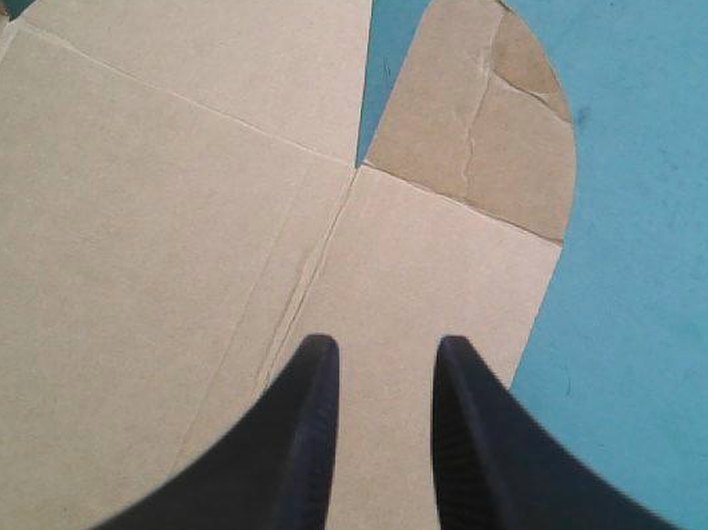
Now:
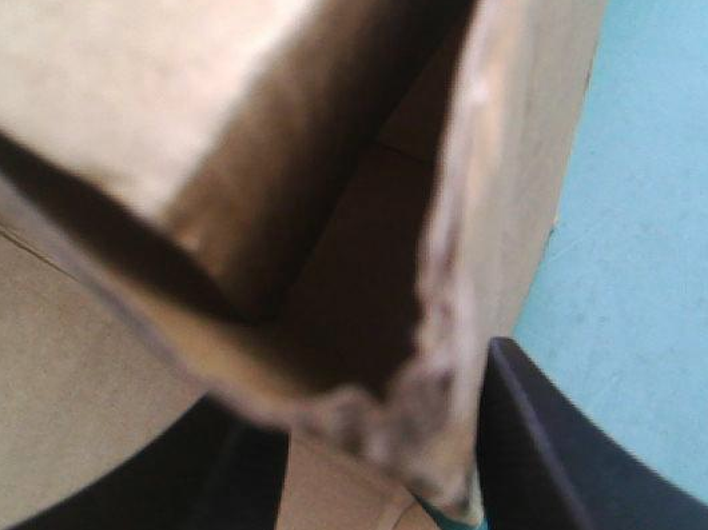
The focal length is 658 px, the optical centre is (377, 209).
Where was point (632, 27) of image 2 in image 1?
out of view
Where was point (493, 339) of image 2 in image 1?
on the gripper
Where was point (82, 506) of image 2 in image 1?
on the gripper
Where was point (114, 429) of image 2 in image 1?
[138, 150]
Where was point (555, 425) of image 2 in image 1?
on the gripper
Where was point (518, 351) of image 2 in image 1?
on the gripper
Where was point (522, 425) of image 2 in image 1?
on the gripper
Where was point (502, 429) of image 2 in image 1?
on the gripper
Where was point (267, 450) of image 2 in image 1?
on the gripper
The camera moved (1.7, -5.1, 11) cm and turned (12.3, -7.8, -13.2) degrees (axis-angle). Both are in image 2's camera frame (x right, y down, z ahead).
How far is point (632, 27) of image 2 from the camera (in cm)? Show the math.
Same point in image 1: out of view, so can't triangulate
Estimated depth ≈ 25.7 cm
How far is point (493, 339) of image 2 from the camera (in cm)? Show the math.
Same point in image 1: it moves with the camera, so can't triangulate
Estimated depth ≈ 11.7 cm
